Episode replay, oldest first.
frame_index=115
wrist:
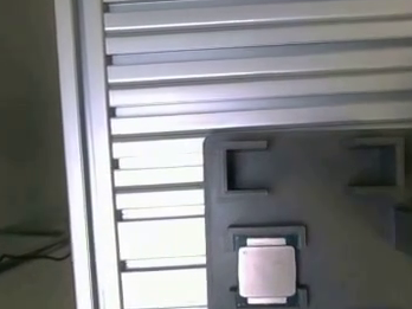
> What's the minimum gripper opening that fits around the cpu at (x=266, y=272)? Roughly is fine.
about 4 cm
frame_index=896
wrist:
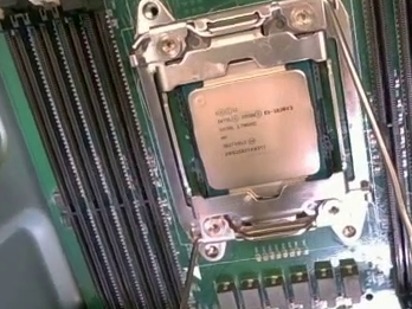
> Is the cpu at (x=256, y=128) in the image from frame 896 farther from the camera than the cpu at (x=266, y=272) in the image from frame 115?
no
